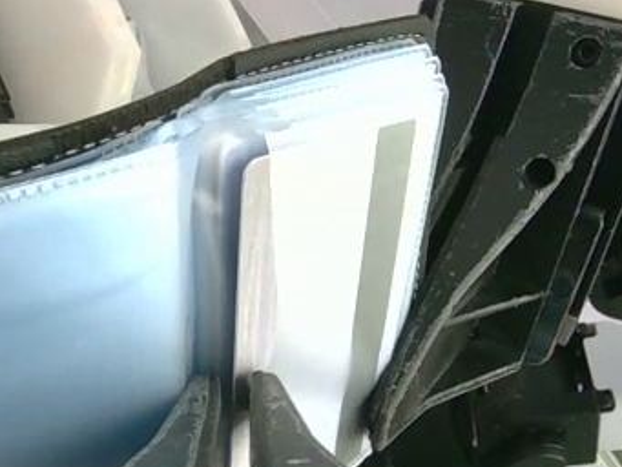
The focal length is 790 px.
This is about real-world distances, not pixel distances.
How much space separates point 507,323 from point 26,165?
0.544ft

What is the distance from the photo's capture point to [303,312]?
15.6 centimetres

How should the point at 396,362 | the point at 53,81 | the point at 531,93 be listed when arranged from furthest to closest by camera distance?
the point at 53,81, the point at 531,93, the point at 396,362

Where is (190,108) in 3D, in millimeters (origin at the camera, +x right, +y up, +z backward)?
(-20, 20, -129)

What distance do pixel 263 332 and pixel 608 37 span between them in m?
0.126

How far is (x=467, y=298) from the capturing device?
0.218 metres

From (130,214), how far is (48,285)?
1.7 centimetres

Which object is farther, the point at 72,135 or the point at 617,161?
the point at 617,161

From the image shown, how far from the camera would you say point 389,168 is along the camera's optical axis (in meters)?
0.156

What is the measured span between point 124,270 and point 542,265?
148mm

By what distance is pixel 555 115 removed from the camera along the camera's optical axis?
21.1 centimetres

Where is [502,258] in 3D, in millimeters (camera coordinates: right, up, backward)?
(56, -8, -237)

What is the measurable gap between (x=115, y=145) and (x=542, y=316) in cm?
16.1

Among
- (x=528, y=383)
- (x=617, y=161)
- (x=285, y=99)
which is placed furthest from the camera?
(x=528, y=383)

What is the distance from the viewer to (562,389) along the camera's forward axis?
446mm

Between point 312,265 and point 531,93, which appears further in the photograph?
point 531,93

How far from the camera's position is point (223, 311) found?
0.135 meters

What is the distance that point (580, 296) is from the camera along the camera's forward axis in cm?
24.7

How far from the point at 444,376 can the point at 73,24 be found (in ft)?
0.838

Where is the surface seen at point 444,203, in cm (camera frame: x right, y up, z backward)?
(3.4, 0.8, -21.2)

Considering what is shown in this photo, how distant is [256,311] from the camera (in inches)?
5.46

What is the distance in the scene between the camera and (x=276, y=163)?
0.440ft
